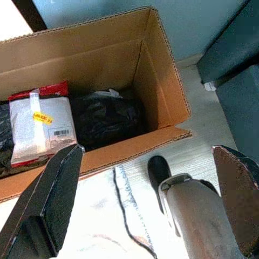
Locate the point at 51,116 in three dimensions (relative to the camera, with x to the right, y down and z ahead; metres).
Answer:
(-0.173, -0.028, 0.490)

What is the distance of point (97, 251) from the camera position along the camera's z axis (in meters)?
0.662

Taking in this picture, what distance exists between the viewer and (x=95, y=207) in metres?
0.675

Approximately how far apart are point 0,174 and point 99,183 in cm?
26.2

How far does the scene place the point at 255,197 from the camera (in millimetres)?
73

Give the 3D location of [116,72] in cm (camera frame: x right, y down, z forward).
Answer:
(-3.1, -14.1, 53.9)

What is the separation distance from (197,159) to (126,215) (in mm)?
293

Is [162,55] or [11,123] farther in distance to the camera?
[11,123]

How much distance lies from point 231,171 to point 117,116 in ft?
1.706

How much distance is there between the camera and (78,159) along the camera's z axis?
102 mm

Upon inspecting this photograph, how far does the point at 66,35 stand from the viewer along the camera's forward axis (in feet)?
1.150

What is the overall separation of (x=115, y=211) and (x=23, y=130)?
1.224 feet

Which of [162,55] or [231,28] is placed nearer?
[162,55]

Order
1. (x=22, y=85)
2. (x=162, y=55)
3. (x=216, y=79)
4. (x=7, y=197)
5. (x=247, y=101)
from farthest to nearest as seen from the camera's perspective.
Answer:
(x=216, y=79)
(x=247, y=101)
(x=22, y=85)
(x=162, y=55)
(x=7, y=197)

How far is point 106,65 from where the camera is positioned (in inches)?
19.28

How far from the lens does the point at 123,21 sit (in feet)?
1.151

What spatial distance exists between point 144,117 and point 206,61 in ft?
0.891

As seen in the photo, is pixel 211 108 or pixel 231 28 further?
pixel 211 108

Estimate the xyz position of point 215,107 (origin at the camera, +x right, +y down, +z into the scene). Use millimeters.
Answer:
(295, -76, 740)

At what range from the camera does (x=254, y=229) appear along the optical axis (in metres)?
0.073

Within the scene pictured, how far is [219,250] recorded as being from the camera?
16.7 cm

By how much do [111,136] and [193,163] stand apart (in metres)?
0.299

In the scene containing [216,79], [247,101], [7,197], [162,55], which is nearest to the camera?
[7,197]
